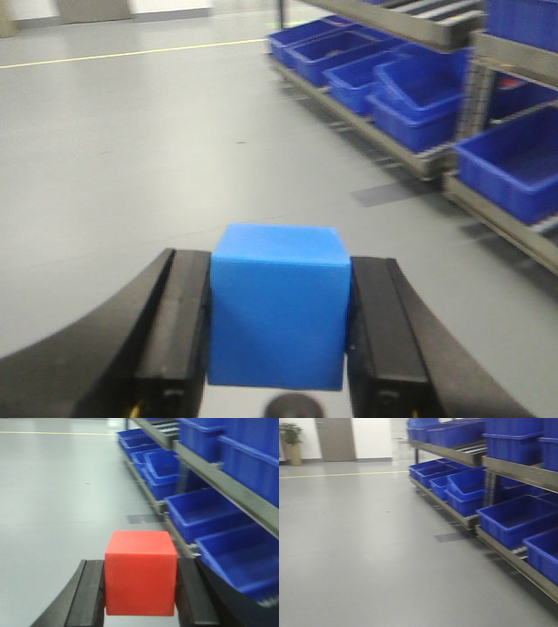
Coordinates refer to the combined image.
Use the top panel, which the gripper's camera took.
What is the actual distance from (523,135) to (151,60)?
296.8cm

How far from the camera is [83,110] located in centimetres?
278.4

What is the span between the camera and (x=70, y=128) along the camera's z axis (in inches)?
100.90

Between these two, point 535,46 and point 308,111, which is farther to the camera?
point 308,111

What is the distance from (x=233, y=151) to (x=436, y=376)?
220.5cm

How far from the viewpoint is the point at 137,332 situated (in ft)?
0.280

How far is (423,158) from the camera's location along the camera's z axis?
174.8 centimetres

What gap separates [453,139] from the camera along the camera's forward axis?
1780 millimetres

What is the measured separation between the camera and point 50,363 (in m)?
0.071

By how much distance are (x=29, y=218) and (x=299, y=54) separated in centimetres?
163.9

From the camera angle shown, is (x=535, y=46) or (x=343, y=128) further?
(x=343, y=128)

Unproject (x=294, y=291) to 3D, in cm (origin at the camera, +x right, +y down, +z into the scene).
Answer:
(0.6, 2.6, 11.0)

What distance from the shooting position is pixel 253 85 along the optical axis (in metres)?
3.118

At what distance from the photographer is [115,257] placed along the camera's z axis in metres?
1.593

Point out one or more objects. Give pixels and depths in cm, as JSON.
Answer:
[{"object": "blue block", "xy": [277, 305], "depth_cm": 11.1}]

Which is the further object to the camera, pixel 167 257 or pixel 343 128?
pixel 343 128

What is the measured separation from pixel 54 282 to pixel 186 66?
7.890 feet

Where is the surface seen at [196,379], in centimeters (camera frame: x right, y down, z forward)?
(-1.5, 4.0, 8.9)
